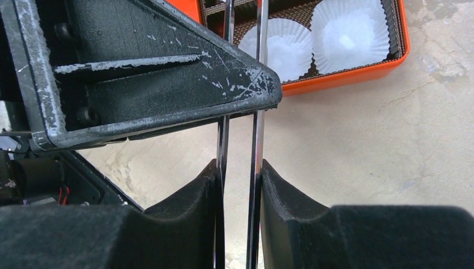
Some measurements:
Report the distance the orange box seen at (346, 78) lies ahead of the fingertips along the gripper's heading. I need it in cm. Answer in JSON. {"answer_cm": 11}
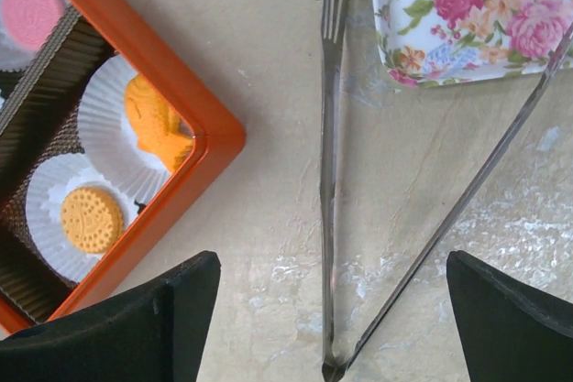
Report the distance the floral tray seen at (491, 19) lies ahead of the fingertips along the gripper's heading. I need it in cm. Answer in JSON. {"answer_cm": 14}
